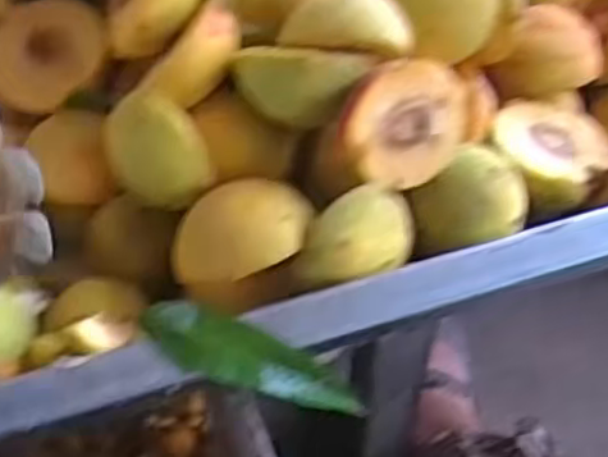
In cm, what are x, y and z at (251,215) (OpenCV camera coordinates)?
(-2.2, -0.5, 37.7)

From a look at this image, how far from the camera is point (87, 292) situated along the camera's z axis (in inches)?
15.57

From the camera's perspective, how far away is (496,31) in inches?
16.82

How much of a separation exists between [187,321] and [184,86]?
103mm

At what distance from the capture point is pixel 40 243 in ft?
1.01

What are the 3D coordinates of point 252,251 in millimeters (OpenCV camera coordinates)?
(-21, 10, 377)

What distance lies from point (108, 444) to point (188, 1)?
348 millimetres

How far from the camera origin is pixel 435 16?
1.353 feet

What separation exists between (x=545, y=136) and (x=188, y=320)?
194mm

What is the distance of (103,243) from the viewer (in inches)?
16.35

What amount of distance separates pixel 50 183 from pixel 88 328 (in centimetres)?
8.6

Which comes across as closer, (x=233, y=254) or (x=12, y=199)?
(x=12, y=199)

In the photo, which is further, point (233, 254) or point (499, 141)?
point (499, 141)

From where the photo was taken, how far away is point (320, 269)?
38.1 centimetres

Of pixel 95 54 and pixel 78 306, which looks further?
pixel 95 54

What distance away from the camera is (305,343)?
0.37 metres

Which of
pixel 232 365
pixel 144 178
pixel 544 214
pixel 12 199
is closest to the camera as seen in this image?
pixel 12 199

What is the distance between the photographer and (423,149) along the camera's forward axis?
0.39 m

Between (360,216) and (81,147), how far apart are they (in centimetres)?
14.1

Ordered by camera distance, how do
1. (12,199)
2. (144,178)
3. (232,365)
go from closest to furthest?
(12,199) < (232,365) < (144,178)

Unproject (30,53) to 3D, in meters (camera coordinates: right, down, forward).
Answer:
(-0.135, -0.086, 0.444)

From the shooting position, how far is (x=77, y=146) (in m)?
0.43
